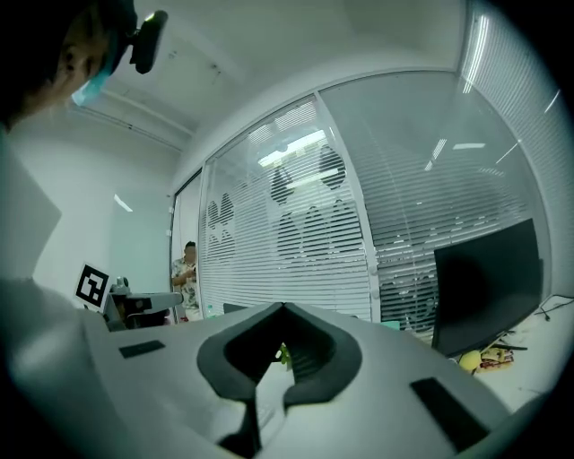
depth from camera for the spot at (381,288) 0.455 meters.
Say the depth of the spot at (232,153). 1.038 meters.
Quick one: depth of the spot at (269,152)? 0.846 meters.
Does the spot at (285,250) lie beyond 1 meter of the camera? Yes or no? No.
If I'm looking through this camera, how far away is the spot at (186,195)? 1.473 meters.
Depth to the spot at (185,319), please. 1.331 meters.
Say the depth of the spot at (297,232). 0.696 meters.
